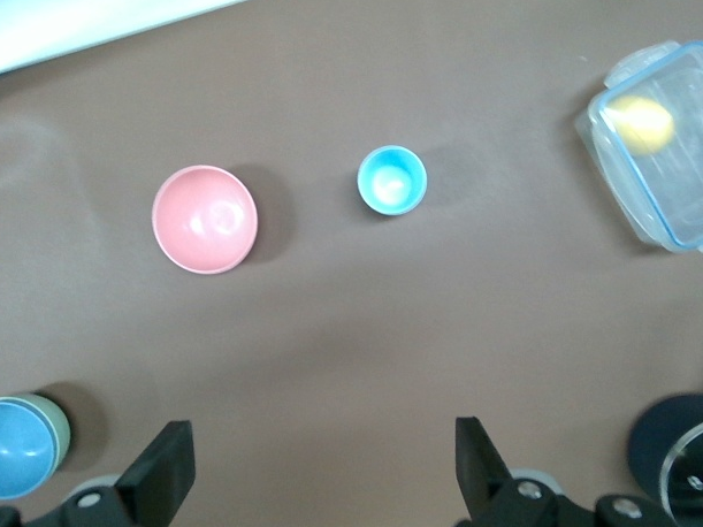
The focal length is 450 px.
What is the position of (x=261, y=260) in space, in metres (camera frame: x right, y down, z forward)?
(-0.122, -0.004, 0.608)

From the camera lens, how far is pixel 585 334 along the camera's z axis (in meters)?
0.577

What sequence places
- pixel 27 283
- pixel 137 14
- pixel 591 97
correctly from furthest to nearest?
1. pixel 27 283
2. pixel 137 14
3. pixel 591 97

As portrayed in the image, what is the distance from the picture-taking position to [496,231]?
1.887 ft

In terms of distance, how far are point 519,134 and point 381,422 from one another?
16.70 inches

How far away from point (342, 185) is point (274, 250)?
126 millimetres

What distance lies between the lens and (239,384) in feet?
2.059

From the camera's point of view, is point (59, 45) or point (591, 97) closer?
point (591, 97)

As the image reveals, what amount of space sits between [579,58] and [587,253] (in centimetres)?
24.5

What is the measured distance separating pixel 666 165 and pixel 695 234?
0.088 metres

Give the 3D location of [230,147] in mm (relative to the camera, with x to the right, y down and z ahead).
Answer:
(-162, -155, 598)

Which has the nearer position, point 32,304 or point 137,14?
point 137,14

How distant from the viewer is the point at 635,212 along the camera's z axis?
50.6cm

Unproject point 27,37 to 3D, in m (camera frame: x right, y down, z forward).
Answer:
(-0.434, -0.303, 0.594)

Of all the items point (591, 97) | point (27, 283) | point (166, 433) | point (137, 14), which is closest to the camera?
point (166, 433)

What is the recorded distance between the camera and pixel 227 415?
0.633 metres

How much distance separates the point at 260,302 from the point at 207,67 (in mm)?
323

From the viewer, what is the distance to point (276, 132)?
1.938ft

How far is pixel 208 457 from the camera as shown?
64.2 cm

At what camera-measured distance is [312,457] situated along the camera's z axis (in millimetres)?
626

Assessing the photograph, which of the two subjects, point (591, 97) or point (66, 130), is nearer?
point (591, 97)

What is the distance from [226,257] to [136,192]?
0.535 ft

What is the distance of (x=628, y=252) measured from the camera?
56.2 centimetres
